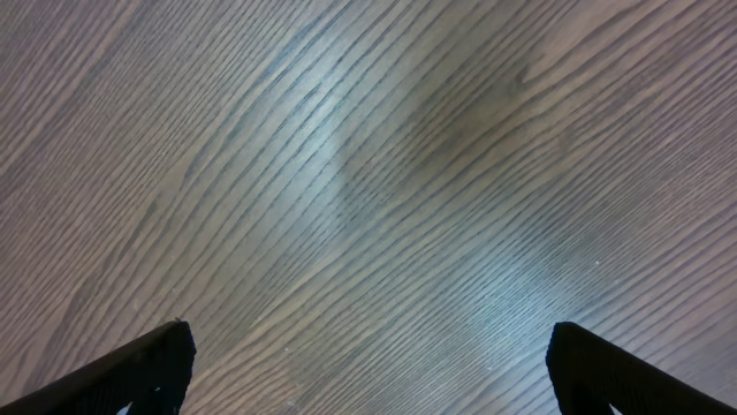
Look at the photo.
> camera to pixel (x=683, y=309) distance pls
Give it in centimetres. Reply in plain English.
27.4 cm, roughly.
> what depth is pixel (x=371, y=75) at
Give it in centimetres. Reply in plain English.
24.4 cm.
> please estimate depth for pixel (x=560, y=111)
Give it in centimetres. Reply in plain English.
Pixel (x=560, y=111) sits about 24.3 cm away.
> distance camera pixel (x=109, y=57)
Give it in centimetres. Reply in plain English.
Roughly 25.1 cm from the viewpoint.
